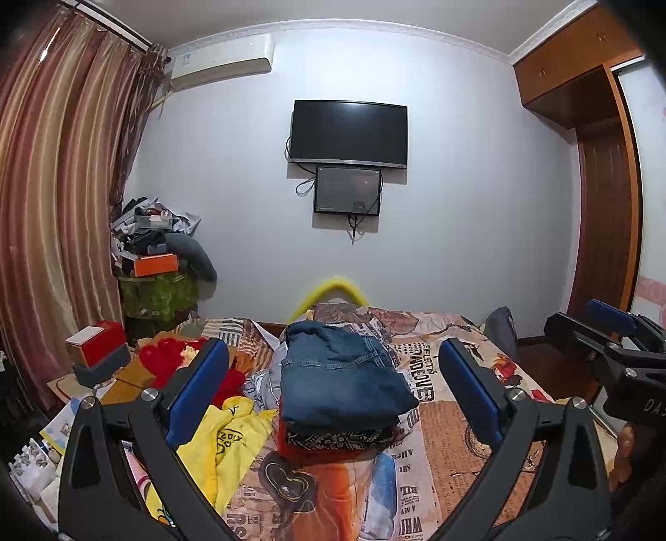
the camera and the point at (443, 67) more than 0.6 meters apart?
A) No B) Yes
B
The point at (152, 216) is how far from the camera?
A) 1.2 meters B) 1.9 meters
A
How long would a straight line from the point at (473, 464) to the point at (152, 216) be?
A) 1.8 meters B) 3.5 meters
A
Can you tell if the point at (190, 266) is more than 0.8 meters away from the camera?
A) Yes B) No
A
